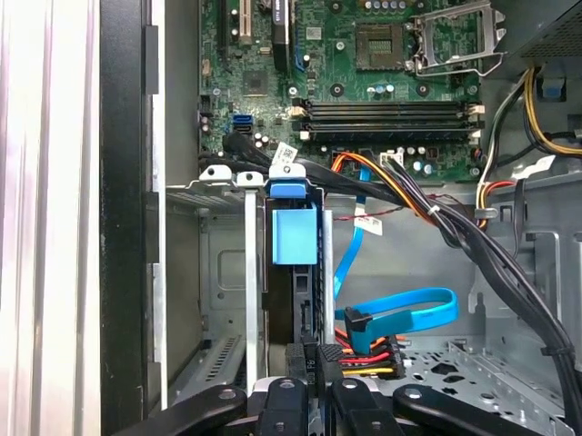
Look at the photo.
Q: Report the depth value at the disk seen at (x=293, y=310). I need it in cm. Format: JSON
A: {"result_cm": 17.6}
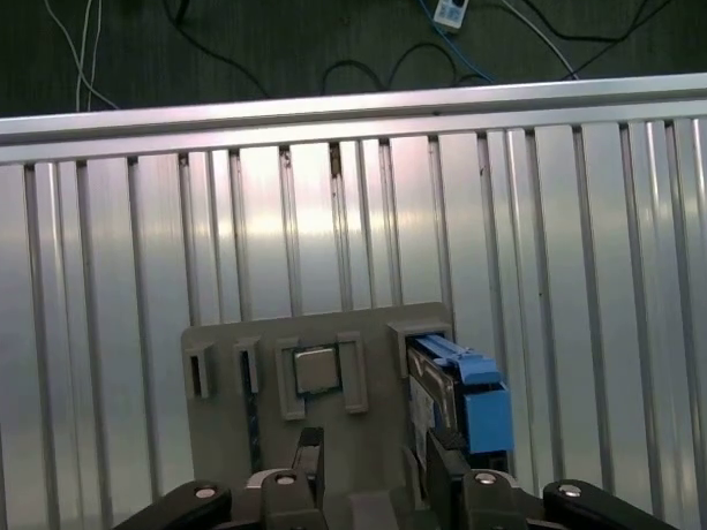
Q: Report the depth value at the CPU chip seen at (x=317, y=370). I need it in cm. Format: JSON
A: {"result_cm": 34.2}
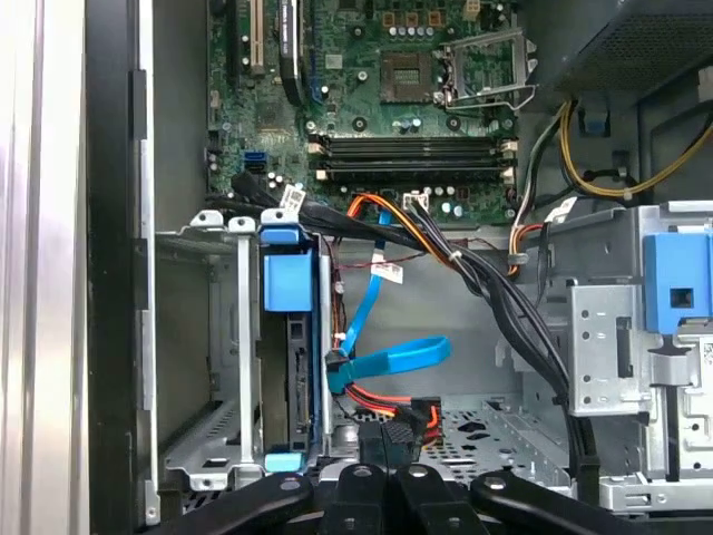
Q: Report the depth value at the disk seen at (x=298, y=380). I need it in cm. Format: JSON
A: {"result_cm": 21.2}
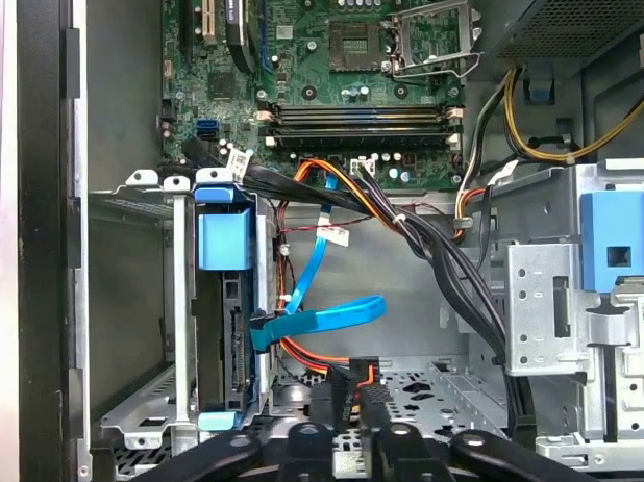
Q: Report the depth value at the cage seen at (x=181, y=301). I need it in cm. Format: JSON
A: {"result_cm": 19.5}
